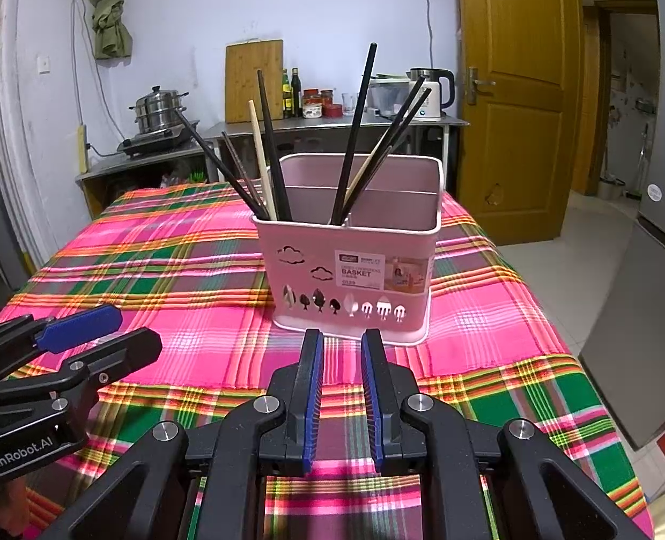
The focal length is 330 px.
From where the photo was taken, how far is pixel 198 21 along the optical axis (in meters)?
1.272

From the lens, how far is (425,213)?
255 mm

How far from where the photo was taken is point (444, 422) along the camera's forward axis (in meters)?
0.071

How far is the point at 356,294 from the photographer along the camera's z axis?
267 millimetres

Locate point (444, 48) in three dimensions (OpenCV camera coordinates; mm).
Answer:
(619, -1220, 1450)

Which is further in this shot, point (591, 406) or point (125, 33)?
point (125, 33)

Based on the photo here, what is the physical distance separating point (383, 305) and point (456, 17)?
190.1cm

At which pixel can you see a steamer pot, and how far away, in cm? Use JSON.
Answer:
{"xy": [157, 112], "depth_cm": 124.1}

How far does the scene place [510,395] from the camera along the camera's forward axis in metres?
0.215

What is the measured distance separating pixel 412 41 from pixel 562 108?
91.5 centimetres

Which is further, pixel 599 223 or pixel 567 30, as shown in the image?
pixel 599 223

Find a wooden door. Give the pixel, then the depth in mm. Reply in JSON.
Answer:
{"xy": [508, 85], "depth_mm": 1251}

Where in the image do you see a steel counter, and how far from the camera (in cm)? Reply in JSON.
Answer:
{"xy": [331, 125], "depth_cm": 124.7}

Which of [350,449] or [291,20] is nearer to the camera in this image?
[350,449]

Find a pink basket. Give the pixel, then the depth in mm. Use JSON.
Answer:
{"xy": [350, 273], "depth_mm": 256}

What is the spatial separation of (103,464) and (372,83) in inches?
64.02

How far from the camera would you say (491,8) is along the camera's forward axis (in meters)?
1.039

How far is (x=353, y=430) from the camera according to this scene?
0.211m

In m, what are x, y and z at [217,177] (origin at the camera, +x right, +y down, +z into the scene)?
(-0.497, -0.393, 1.325)

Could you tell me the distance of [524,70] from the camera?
120.9 centimetres

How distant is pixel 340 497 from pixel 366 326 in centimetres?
14.9

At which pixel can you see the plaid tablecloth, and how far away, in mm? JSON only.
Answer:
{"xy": [154, 262], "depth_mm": 416}
